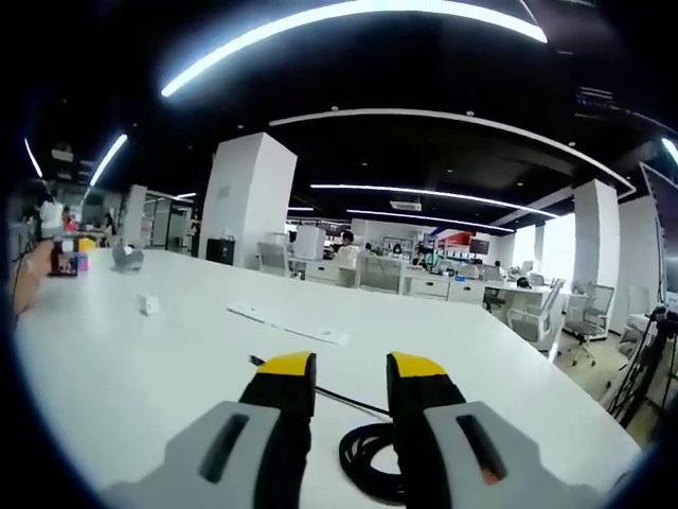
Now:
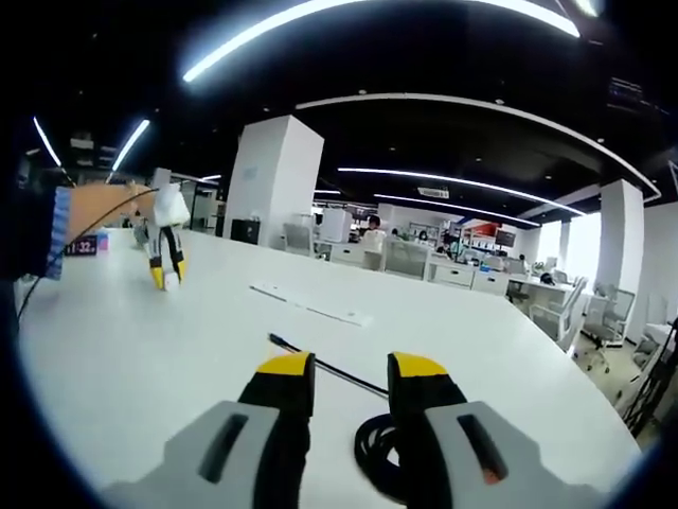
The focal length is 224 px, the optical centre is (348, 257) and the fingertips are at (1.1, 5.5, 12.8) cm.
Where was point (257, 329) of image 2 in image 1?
[238, 351]
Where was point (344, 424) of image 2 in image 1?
[328, 436]
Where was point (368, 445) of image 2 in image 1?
[351, 454]
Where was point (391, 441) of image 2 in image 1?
[373, 450]
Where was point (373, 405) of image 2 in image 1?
[353, 418]
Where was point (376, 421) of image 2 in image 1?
[358, 431]
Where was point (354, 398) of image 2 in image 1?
[334, 411]
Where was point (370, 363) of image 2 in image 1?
[348, 378]
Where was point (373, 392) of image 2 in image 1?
[352, 406]
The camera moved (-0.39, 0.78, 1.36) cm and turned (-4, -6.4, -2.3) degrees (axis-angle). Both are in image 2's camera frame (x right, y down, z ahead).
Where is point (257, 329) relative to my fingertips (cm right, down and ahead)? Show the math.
Match in image 1: (238, 351)
Lens distortion: too large to triangulate
Estimated depth ≈ 31.5 cm
Right of the camera ≈ -14.1 cm
Down from the camera ≈ 11.1 cm
Offset = (right, down, depth) − fingertips = (-14.1, 11.1, 31.5) − (1.1, 5.5, 12.8) = (-15.2, 5.6, 18.7) cm
Would closing now pinch that exact spot? no
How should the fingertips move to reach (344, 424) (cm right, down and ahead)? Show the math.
Match in image 1: (328, 436)
Lens distortion: too large to triangulate
Estimated depth ≈ 15.9 cm
Right of the camera ≈ -0.4 cm
Down from the camera ≈ 14.9 cm
Offset = (right, down, depth) − fingertips = (-0.4, 14.9, 15.9) − (1.1, 5.5, 12.8) = (-1.5, 9.4, 3.1) cm
Would closing now pinch that exact spot? no
